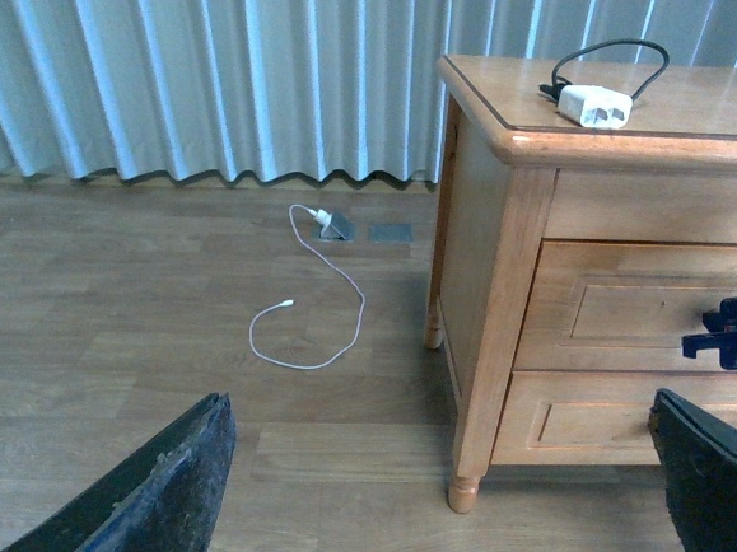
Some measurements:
The left/right displacement of the drawer at [611, 305] relative to the tool tip is 20.8 cm right.
The approach-axis offset between the TCP and the drawer at [611, 305] is 34.2 cm.
